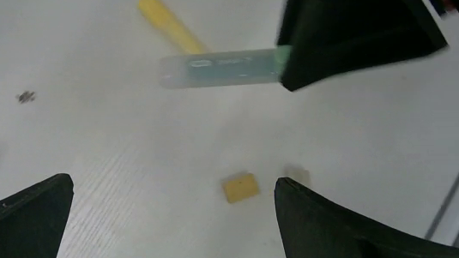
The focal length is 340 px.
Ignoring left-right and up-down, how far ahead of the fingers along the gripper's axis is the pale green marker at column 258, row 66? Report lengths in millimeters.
81 mm
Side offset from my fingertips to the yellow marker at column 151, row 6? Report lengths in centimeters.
3.2 cm to the left
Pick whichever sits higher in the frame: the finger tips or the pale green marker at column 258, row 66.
the pale green marker at column 258, row 66
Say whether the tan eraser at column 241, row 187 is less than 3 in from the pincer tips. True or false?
false
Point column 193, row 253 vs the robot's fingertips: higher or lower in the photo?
lower
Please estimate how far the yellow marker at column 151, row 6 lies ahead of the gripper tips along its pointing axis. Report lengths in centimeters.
27.7 cm
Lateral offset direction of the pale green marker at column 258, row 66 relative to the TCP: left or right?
right
